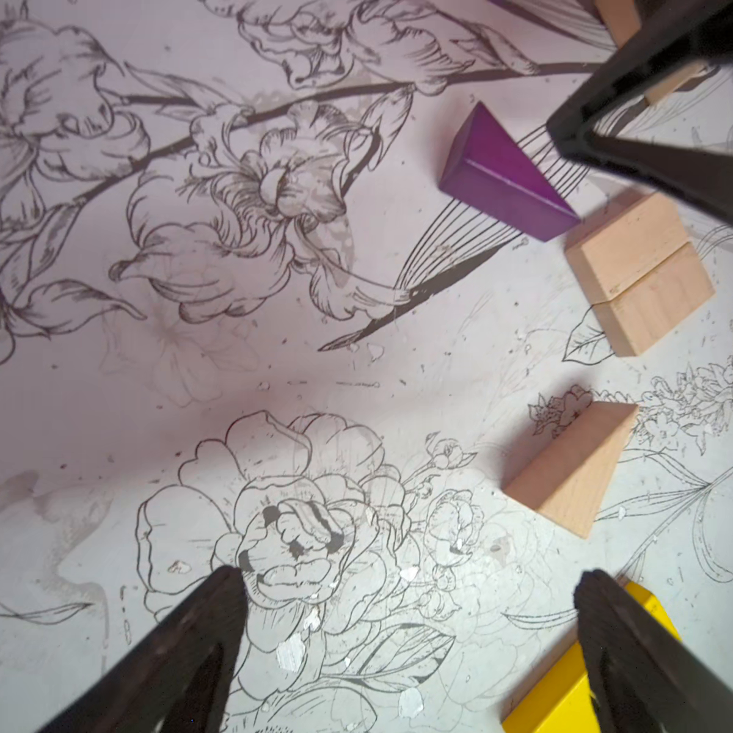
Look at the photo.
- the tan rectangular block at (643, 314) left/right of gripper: right
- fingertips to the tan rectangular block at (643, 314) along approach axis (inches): 5.0
